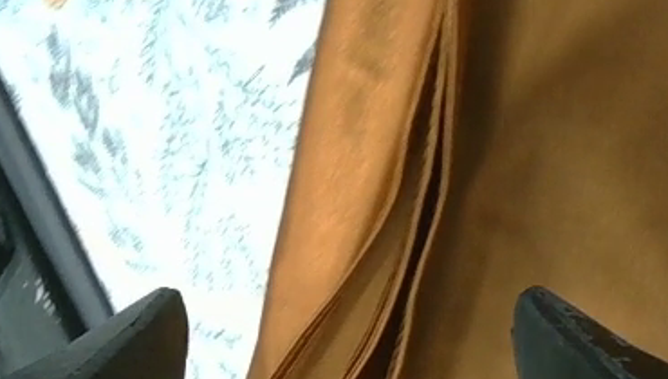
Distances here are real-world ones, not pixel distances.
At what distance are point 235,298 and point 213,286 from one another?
1.1cm

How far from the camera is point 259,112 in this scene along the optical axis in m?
0.236

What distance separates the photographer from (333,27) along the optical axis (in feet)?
0.632

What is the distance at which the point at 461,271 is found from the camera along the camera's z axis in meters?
0.190

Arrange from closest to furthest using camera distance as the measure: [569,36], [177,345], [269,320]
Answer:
[177,345] → [569,36] → [269,320]

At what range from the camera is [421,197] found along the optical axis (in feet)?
0.610

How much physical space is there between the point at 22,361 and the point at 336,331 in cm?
21.1

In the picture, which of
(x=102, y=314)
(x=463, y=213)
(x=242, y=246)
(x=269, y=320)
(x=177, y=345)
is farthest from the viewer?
(x=102, y=314)

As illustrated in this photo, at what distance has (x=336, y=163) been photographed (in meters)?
0.194

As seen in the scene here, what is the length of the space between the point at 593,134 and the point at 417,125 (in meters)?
0.041

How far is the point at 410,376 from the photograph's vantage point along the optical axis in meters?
0.204

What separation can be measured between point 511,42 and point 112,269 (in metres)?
0.186

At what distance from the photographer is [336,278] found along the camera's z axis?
197 mm

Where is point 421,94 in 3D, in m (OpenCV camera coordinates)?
(0.020, -0.022, 0.180)

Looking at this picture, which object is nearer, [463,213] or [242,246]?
[463,213]

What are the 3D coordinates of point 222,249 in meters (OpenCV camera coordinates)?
(-0.036, 0.020, 0.254)

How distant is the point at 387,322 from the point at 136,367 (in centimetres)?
9.0

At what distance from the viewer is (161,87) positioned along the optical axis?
0.266 meters

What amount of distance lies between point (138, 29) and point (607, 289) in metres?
0.182

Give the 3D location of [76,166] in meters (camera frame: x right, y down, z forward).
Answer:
(-0.100, -0.009, 0.307)

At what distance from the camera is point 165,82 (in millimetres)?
264

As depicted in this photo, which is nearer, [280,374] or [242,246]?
[280,374]

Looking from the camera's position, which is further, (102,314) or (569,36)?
(102,314)
